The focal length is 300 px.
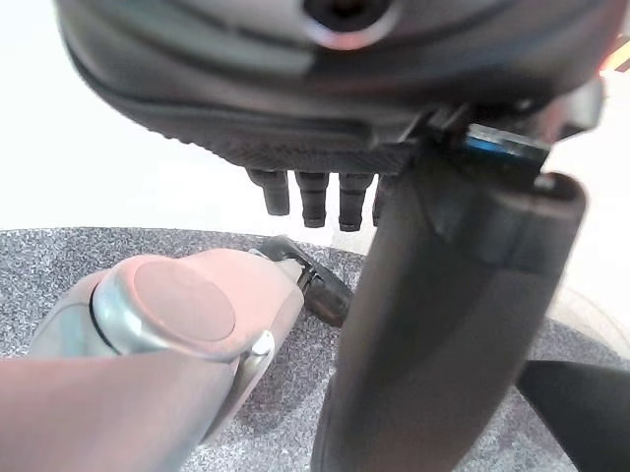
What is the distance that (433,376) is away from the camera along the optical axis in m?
0.059

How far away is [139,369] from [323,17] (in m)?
0.121

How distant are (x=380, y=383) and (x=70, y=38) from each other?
83 millimetres

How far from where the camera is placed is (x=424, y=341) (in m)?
0.058

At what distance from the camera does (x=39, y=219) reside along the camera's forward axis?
1.467ft

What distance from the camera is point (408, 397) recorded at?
2.48 inches

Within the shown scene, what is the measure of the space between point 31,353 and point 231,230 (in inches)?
14.59

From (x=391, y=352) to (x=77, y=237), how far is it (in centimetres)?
55.9

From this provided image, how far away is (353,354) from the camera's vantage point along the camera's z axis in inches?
2.73

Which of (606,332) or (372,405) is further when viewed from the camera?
(606,332)

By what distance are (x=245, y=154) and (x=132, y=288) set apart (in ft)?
0.298

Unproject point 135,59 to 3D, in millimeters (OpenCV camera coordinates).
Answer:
(-30, -30, 47)

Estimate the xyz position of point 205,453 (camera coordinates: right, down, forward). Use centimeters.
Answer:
(-19.9, 32.5, 48.0)

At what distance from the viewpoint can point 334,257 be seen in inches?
19.41

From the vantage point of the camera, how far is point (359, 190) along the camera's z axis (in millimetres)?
168

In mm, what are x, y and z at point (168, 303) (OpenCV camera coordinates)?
(-73, 24, 137)

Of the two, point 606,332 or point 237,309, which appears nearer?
point 237,309

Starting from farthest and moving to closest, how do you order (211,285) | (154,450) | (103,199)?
(103,199) > (211,285) > (154,450)

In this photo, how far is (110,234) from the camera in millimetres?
459

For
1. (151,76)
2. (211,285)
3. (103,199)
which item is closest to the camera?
(151,76)

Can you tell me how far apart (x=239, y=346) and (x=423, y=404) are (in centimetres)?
12.5

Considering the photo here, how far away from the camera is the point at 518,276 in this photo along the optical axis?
50mm
